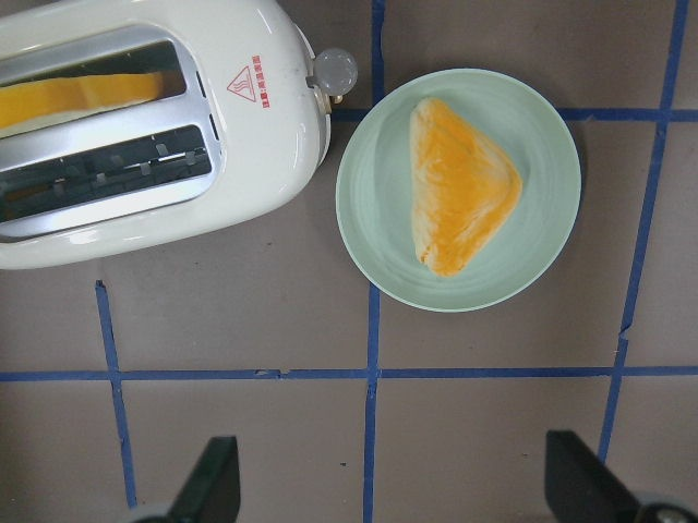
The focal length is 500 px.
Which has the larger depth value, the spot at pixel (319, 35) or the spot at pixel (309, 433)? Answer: The spot at pixel (309, 433)
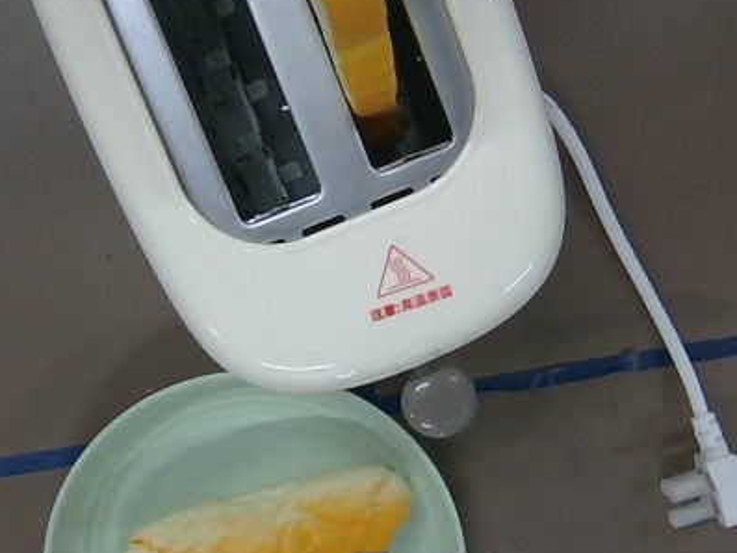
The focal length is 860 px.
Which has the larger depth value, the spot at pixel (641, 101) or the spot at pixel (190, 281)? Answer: The spot at pixel (641, 101)
